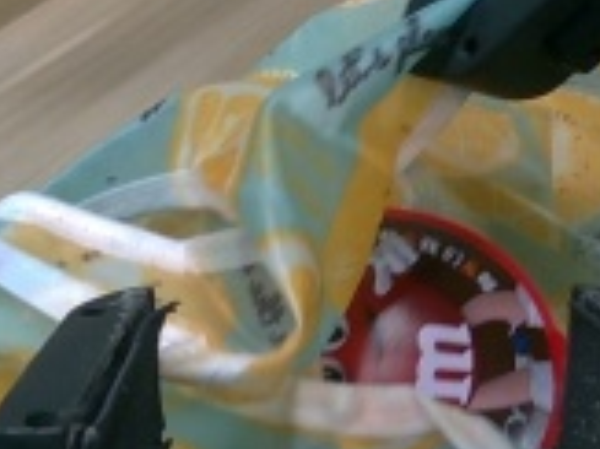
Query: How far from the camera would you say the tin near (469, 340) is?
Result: Looks like 14.0 cm.
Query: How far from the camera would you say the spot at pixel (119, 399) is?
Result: Looks like 7.5 cm.
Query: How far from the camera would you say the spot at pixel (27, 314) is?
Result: Looks like 10.8 cm.
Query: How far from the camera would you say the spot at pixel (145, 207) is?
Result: Looks like 14.2 cm.
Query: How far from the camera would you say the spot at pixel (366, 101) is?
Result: Looks like 11.6 cm.
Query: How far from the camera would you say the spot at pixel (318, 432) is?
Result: Looks like 12.1 cm.
